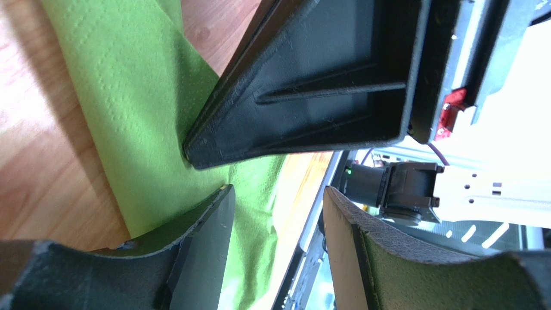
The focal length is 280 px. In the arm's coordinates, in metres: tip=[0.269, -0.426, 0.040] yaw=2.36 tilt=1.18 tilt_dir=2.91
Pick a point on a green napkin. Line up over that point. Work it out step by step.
Green napkin: pixel (142, 75)
Spot straight below the gripper: (230, 181)
Error right in the picture ≈ -0.056 m
Error up in the picture ≈ 0.064 m
Picture right, in the arm's axes = (cos(yaw), sin(yaw)) = (cos(2.36), sin(2.36)) = (-0.710, 0.704)
Picture up, in the arm's axes = (-sin(yaw), cos(yaw)) = (-0.704, -0.710)
Move = error right × picture right + error up × picture up = -0.056 × (-0.710, 0.704) + 0.064 × (-0.704, -0.710) = (-0.005, -0.085) m
Goal = tip + move = (0.269, -0.426) + (-0.005, -0.085) = (0.264, -0.511) m
Distance to move = √((-0.005)² + (-0.085)²) = 0.085 m
Lined up already (within 0.02 m)? 0.085 ≥ 0.02, so no
